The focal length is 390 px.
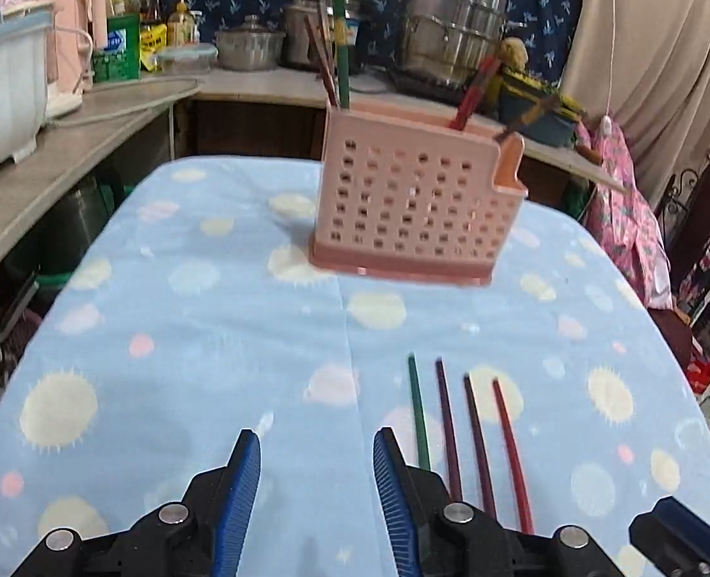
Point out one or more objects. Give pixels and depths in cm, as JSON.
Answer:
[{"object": "green chopstick", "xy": [419, 425], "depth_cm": 24.9}, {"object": "pink perforated utensil holder", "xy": [410, 209], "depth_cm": 32.4}, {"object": "dotted blue tablecloth", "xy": [198, 370], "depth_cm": 24.9}]

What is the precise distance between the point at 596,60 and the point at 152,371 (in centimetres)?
148.5

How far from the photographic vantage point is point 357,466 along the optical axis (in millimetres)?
219

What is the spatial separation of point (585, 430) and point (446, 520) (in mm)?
269

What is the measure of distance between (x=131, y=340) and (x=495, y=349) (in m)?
0.29

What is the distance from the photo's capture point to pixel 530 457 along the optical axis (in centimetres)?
24.3

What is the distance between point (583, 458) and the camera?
0.25m

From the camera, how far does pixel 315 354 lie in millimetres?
279

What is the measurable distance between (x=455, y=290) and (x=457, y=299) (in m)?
0.01

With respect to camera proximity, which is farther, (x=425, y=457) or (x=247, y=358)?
(x=247, y=358)

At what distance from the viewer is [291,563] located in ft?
0.55

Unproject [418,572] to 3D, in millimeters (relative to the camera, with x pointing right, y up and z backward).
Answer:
(14, -54, -60)

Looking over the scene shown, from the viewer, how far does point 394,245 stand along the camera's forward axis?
34.9 centimetres

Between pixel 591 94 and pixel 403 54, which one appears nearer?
pixel 403 54

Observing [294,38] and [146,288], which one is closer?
[146,288]

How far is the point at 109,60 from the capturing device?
61.8cm

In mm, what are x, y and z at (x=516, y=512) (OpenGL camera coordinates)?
(109, -139, -209)

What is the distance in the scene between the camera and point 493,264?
380mm
